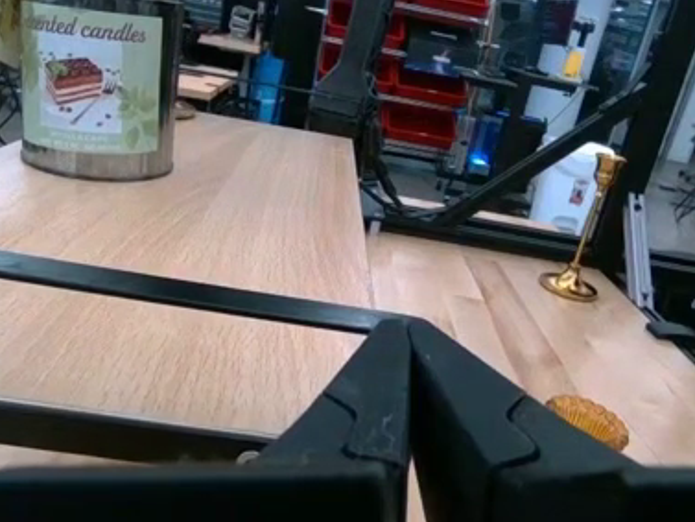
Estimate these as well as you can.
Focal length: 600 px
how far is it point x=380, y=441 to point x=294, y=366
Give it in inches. 4.3 inches
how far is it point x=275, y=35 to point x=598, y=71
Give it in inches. 120.5 inches
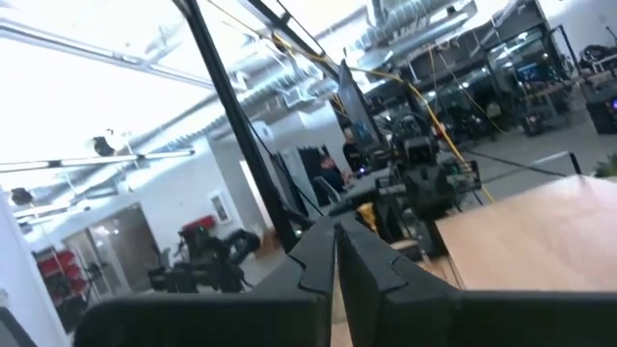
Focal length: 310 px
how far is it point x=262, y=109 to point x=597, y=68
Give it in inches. 203.7 inches
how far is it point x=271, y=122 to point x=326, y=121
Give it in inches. 35.9 inches
